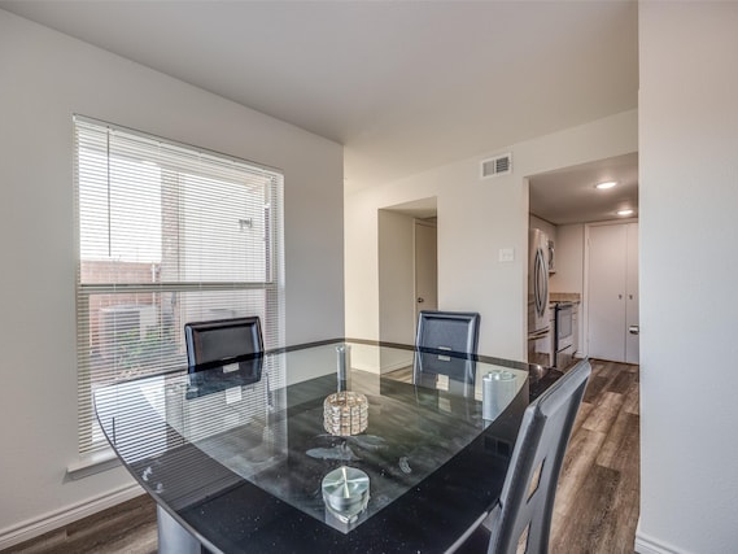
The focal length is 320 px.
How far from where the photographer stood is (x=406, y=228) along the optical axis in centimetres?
462

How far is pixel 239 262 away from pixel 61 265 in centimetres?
95

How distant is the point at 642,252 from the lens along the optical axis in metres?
1.39

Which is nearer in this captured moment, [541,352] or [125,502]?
[125,502]

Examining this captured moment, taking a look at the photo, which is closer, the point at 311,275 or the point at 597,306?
the point at 311,275

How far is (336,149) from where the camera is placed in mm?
2949

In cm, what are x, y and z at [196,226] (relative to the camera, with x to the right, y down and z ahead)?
(-113, -33, 211)

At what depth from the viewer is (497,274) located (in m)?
3.01

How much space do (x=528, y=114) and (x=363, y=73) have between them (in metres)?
1.31

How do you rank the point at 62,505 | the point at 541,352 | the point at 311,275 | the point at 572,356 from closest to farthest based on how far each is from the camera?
1. the point at 62,505
2. the point at 311,275
3. the point at 541,352
4. the point at 572,356

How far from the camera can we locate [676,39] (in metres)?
1.30

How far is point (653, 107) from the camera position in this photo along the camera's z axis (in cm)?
135

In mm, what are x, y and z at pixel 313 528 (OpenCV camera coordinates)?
(-99, 447, 572)

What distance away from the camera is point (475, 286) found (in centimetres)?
316

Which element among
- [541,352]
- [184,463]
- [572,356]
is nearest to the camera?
[184,463]

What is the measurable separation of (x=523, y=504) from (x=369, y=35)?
6.41ft

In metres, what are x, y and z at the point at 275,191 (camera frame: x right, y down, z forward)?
(-0.74, -0.68, 2.56)

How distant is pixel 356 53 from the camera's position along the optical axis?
5.77 feet

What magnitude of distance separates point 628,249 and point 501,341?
3209 mm

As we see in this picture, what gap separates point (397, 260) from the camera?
14.6ft

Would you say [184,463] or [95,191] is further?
[95,191]

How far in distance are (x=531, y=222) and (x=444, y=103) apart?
106 inches

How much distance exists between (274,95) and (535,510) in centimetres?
250
